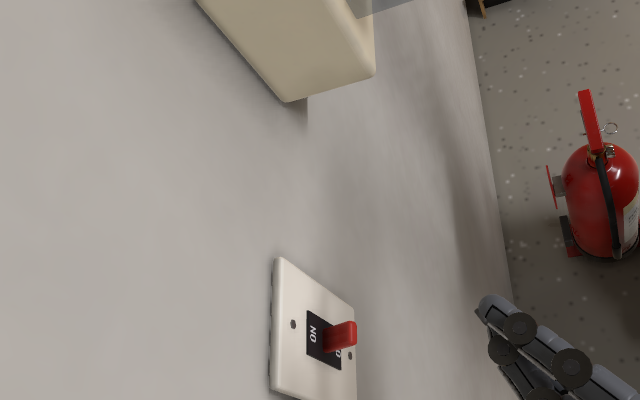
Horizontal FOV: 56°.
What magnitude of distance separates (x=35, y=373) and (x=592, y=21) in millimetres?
1927

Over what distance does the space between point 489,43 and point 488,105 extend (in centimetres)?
23.6

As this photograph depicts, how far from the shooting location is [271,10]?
35.0 centimetres

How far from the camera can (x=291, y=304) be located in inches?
14.37

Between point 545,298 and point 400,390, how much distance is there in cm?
108.4

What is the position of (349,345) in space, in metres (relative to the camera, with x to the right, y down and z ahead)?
(0.018, 0.091, 0.375)

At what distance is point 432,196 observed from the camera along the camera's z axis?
862 mm

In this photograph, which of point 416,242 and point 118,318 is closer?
point 118,318

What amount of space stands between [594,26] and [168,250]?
5.995ft

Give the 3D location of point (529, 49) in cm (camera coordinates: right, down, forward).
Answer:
(64.6, -46.4, 184.4)

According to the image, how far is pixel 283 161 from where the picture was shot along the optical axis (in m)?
0.416

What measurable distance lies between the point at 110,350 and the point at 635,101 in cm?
171.6

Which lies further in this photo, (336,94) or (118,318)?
(336,94)

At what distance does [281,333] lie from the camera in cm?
34.7

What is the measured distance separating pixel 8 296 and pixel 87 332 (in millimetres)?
36

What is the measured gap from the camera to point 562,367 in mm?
203

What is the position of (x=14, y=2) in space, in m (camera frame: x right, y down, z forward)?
(-0.114, -0.074, 0.224)

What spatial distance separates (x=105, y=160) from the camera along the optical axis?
0.826 ft

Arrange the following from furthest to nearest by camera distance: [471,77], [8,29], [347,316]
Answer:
[471,77] → [347,316] → [8,29]

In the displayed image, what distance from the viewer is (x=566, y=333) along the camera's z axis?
145.6cm

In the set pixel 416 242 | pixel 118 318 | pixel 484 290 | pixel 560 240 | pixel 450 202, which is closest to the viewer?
pixel 118 318

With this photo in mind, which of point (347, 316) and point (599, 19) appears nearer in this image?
point (347, 316)

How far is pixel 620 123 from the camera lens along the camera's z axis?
162.1 cm
